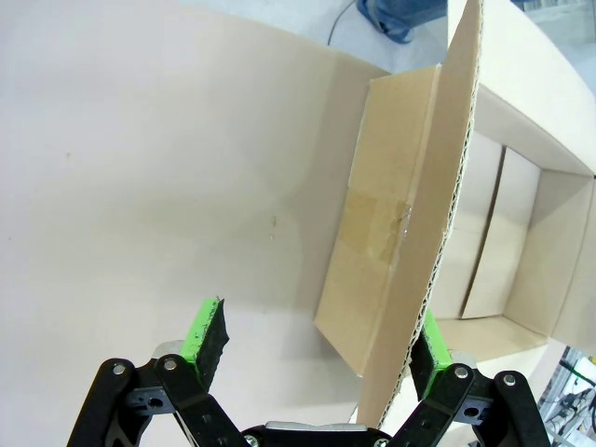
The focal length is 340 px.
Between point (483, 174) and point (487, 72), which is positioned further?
point (483, 174)

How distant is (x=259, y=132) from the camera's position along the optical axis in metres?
0.282

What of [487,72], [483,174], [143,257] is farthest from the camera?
[483,174]

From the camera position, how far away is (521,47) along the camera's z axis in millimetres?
237

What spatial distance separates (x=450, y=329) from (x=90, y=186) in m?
0.426

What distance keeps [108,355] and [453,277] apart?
0.410 metres

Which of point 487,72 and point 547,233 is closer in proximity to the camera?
point 487,72

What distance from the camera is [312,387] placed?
37.1 cm

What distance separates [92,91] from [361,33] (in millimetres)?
1206

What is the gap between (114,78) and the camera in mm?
229

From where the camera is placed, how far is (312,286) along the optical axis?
0.336 m

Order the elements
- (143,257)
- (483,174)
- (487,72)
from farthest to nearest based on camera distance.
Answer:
(483,174) → (143,257) → (487,72)

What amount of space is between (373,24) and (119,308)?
132.4 cm

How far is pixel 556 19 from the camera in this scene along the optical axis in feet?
3.598

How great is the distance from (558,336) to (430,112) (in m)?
0.397

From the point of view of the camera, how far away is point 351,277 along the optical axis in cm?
28.8

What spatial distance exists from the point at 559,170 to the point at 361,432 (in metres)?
0.515

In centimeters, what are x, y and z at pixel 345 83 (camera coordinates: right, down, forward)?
(4.5, -13.8, 29.8)

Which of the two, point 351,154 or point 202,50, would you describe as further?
point 351,154

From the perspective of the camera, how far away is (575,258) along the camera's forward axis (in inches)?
14.30

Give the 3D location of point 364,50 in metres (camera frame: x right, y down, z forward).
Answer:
(0.256, -0.692, 1.174)

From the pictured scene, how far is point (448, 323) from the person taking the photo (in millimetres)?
407

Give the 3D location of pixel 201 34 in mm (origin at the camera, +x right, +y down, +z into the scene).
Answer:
(-82, -163, 244)
